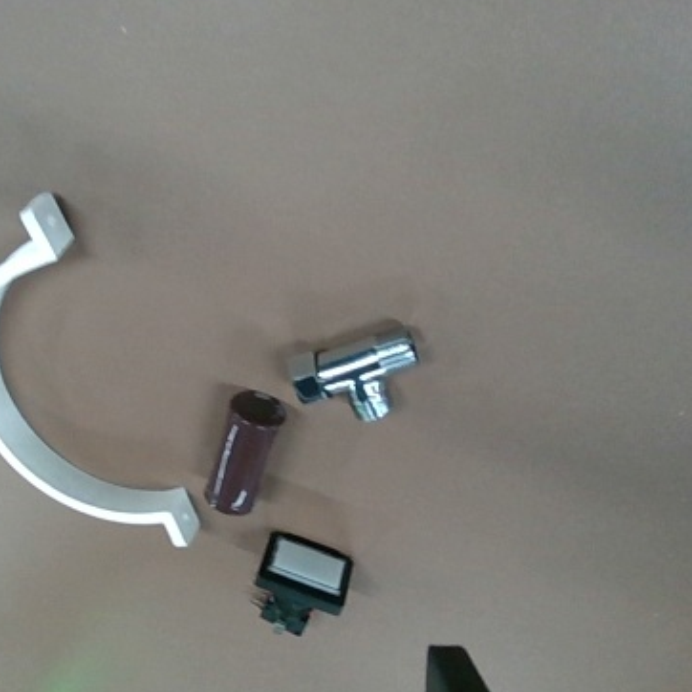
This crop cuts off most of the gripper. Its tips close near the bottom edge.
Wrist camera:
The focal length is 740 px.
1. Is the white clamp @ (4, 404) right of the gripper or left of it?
Left.
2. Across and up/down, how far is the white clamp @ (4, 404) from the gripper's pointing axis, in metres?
0.130 metres to the left, 0.041 metres up.
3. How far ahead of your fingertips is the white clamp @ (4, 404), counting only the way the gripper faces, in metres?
0.255 metres.
